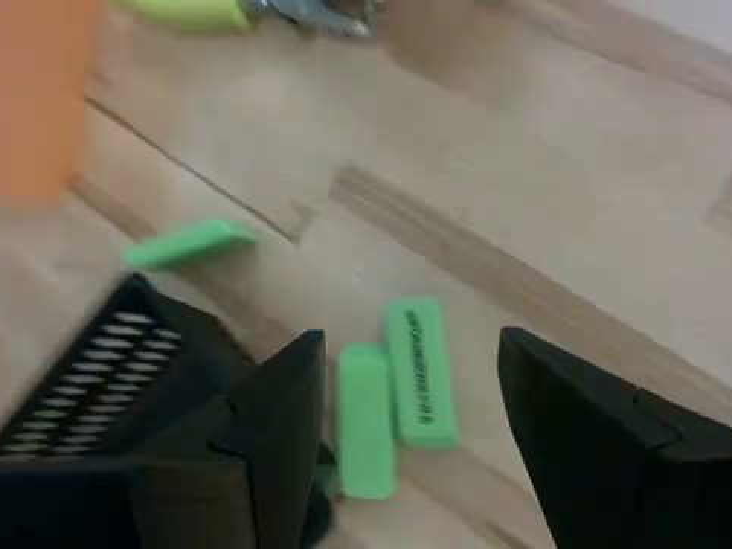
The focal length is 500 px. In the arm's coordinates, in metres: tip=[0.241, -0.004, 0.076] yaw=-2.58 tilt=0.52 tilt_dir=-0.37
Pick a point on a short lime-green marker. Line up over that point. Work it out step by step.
Short lime-green marker: pixel (195, 243)
Where the gripper would land: (479, 333)
Gap right in the picture ~ -0.112 m
Gap up in the picture ~ 0.036 m
Picture right, in the arm's axes = (cos(yaw), sin(yaw)) = (cos(-2.58), sin(-2.58)) = (-0.846, -0.533)
Picture up, in the arm's axes = (-sin(yaw), cos(yaw)) = (0.533, -0.846)
Move = gap right * picture right + gap up * picture up = -0.112 * (-0.846, -0.533) + 0.036 * (0.533, -0.846) = (0.114, 0.029) m
New position = tip + move = (0.241, -0.004) + (0.114, 0.029) = (0.355, 0.025) m
Length of the move = sqrt(0.114**2 + 0.029**2) = 0.118 m
Lined up already (within 0.02 m)? 0.118 >= 0.02, so no
